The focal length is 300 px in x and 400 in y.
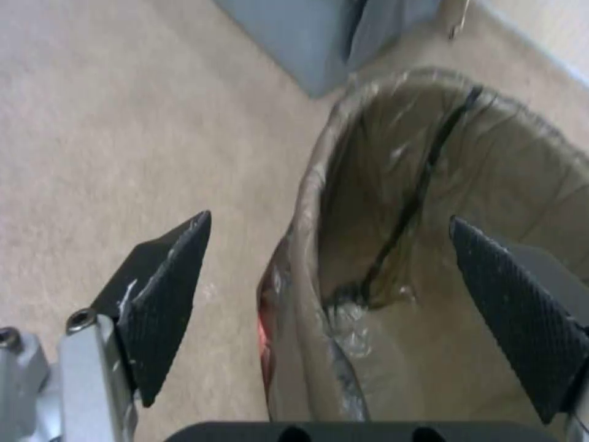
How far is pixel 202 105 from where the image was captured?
19.04 inches

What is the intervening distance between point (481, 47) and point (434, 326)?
731 mm

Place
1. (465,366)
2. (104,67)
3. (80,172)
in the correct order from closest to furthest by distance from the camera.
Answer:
(465,366) < (80,172) < (104,67)

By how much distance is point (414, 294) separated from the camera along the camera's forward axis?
0.339 metres

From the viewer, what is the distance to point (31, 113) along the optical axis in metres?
0.400

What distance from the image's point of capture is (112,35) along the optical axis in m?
0.499

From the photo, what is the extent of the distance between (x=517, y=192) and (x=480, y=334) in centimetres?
11.7

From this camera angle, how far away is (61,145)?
0.391 meters

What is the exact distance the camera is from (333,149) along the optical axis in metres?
0.180

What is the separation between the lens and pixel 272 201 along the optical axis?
1.443 ft

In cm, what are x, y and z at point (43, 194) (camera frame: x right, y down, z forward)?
(-30.0, -2.9, 35.8)

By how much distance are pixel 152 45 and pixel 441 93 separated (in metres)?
0.488

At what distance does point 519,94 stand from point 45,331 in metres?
0.971

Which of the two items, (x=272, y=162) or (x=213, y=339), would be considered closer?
(x=213, y=339)

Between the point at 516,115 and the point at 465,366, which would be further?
the point at 465,366

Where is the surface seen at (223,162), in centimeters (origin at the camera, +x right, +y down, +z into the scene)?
(-10.5, -7.0, 44.6)

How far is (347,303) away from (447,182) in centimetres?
15.6

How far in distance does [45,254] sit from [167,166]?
0.158 metres

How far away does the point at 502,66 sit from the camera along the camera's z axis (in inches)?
30.91

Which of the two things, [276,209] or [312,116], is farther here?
[312,116]

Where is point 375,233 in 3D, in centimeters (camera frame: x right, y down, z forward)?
(7.9, 0.5, 29.8)

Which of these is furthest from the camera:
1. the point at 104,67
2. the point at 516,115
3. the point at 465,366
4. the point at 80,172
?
the point at 104,67

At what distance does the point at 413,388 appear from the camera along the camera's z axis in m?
0.336
